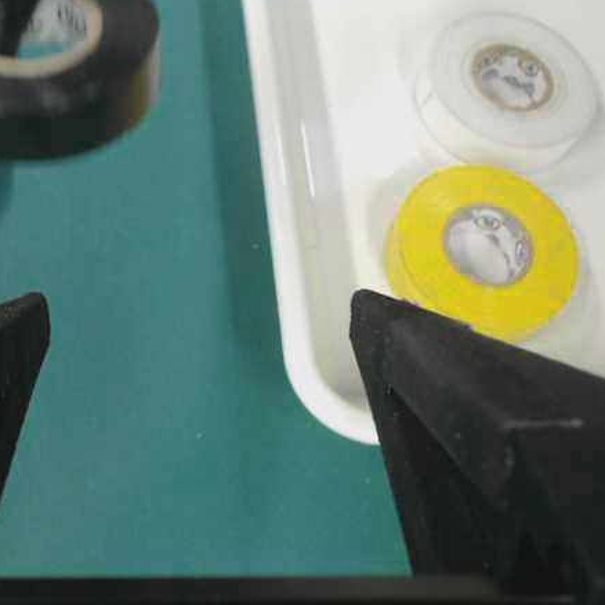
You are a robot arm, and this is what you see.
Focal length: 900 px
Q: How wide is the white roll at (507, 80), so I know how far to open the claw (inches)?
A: About 2.9 inches.
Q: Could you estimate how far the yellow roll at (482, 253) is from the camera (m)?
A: About 0.361 metres.
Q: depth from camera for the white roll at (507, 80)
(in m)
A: About 0.396 metres.
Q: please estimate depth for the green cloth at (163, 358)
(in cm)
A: About 33.7 centimetres.
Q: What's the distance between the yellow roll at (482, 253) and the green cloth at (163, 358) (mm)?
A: About 136 millimetres.
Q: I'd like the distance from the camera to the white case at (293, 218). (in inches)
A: About 12.9 inches.
